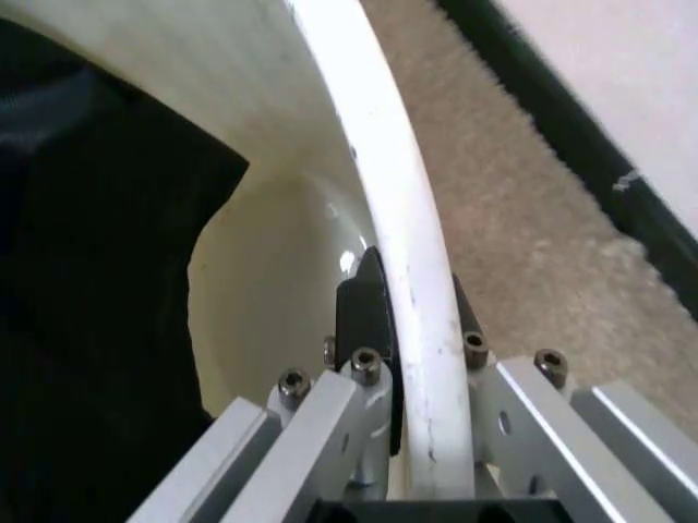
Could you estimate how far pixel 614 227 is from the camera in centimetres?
33.1

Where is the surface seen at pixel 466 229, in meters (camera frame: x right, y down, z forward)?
(0.120, -0.026, 0.353)

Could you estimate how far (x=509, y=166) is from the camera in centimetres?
35.0

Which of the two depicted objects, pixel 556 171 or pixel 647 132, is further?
pixel 556 171

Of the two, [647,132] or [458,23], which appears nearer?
[647,132]

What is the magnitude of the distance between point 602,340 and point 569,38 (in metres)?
0.206

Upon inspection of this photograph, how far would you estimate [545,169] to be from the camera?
1.131 ft

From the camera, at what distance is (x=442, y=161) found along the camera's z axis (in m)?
0.361

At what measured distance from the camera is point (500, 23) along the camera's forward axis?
316 mm

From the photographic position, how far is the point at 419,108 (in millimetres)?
368

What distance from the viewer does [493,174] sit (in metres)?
0.353

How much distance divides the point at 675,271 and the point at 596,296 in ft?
0.200

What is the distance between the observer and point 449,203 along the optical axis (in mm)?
357

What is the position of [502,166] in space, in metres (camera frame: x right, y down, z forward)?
(0.156, -0.073, 0.352)

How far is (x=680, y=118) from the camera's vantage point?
0.234m

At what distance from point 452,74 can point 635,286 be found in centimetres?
23.2

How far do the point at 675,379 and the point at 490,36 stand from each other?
11.48 inches

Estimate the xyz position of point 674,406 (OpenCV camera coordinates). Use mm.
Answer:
(299, 98, 317)

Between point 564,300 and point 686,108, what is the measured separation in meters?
0.150

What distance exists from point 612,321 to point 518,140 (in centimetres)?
15.7
